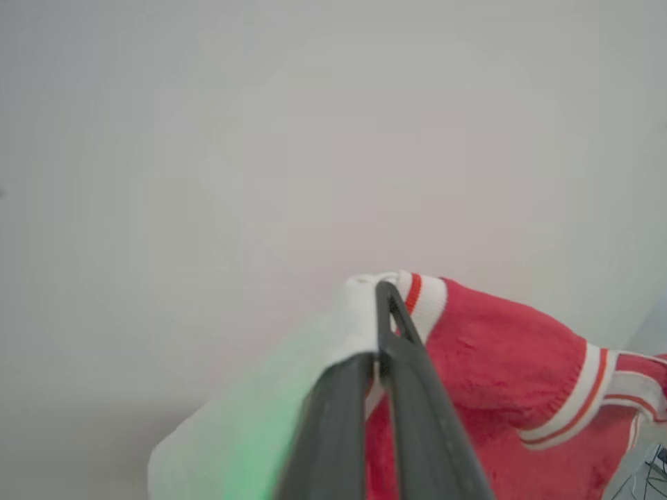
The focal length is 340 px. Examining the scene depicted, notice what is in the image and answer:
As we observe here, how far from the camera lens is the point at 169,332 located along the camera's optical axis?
0.229 meters

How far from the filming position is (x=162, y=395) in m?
0.241

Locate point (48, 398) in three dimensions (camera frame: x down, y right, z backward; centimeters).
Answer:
(9.0, -17.2, -22.3)

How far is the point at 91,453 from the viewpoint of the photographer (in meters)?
0.241

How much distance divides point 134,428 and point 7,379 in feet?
0.256

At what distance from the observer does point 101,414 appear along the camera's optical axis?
235 millimetres

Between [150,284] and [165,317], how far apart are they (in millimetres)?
23

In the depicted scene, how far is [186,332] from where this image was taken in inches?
9.14

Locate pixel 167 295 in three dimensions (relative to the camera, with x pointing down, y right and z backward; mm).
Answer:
(28, -100, -222)

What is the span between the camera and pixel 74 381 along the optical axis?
0.732 ft

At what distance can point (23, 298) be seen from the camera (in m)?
0.201

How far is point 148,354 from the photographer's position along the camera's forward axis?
230 millimetres

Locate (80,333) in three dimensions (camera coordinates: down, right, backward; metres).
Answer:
(0.049, -0.148, -0.215)

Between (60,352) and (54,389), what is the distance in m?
0.026

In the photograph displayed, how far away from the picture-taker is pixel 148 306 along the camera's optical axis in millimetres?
221
